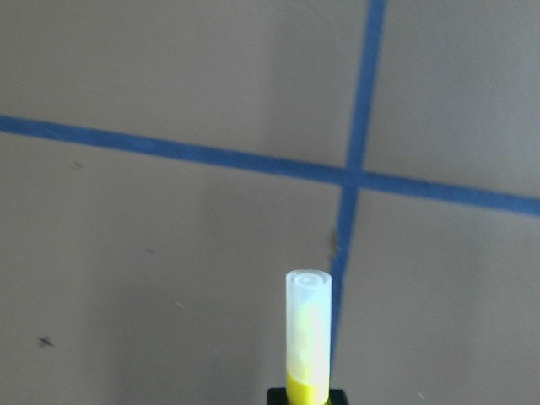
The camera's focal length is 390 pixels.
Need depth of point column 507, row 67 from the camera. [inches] 8.5 inches.
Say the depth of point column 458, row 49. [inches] 8.5 inches.
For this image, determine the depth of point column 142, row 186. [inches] 8.9 inches.
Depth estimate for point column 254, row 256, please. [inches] 8.9 inches.
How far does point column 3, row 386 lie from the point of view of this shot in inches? 9.2 inches.
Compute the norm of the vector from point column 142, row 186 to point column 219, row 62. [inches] 3.3 inches.
